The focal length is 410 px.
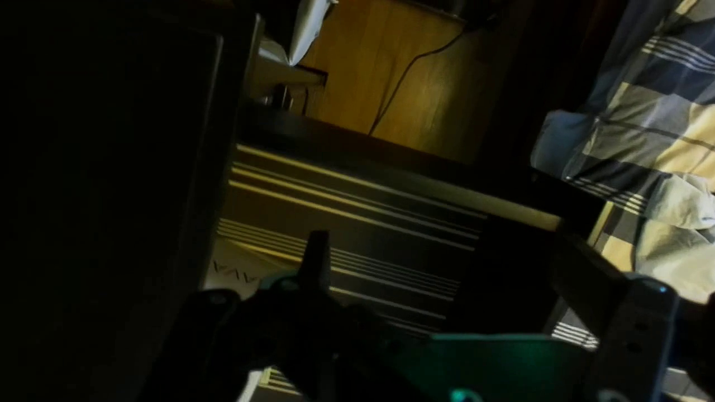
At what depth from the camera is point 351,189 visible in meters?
0.430

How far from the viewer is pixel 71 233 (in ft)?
0.759

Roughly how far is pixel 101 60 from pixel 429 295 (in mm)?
382

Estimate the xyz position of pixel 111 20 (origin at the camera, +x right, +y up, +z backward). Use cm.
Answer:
(-12.1, 8.8, -19.9)

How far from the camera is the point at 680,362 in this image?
114 millimetres

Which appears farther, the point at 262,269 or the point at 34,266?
the point at 262,269

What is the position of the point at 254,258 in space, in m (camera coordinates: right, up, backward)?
(-0.112, -0.060, -0.433)

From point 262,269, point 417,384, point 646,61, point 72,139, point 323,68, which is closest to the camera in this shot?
point 417,384

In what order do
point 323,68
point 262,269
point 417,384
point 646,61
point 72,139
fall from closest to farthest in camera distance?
point 417,384
point 72,139
point 262,269
point 646,61
point 323,68

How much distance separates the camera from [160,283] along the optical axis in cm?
24.3

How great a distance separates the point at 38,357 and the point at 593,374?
30.8cm

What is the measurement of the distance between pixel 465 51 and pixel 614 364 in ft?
4.476

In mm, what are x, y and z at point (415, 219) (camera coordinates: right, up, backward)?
(60, -18, -443)

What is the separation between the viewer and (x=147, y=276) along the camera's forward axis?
9.48 inches

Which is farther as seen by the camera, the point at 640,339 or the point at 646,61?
the point at 646,61

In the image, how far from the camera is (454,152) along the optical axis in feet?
4.530

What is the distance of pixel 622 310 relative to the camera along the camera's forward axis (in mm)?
98

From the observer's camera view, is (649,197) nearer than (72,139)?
No

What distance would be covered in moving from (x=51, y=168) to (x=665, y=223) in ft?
3.271

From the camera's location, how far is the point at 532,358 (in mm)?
90

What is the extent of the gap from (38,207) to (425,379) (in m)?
0.245

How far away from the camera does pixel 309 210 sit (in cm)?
43.7

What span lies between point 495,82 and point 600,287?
1.323 metres
